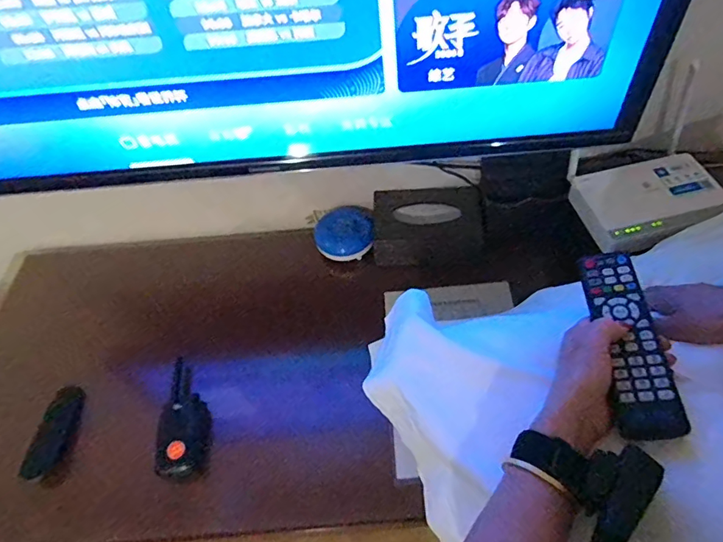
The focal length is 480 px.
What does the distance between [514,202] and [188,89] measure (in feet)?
1.68

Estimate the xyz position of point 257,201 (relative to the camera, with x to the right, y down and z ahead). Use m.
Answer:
(-0.186, -0.126, 0.889)

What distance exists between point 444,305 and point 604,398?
1.383 ft

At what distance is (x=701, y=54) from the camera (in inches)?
29.25

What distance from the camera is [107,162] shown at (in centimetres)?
63.0

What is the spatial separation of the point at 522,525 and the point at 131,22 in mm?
560

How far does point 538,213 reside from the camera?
76.9cm

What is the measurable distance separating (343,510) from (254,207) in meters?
0.59

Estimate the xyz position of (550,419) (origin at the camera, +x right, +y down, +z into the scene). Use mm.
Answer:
(144, 113, 350)

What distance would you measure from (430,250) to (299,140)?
32.2 centimetres

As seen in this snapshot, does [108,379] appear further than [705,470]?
Yes

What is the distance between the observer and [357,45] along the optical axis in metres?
0.50

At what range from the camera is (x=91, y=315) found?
0.88 m

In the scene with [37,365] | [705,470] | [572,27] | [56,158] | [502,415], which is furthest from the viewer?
[37,365]

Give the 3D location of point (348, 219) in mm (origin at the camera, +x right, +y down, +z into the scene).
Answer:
(-20, -91, 846)

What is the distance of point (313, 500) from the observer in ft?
2.97

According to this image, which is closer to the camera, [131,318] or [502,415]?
[502,415]

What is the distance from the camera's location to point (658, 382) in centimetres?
36.2

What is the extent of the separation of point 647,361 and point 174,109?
1.817 feet

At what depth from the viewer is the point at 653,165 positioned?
0.71 m

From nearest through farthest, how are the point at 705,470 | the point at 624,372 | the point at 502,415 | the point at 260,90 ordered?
the point at 705,470 < the point at 624,372 < the point at 502,415 < the point at 260,90

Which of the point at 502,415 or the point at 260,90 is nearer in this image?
the point at 502,415

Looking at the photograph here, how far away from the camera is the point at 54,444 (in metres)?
0.71
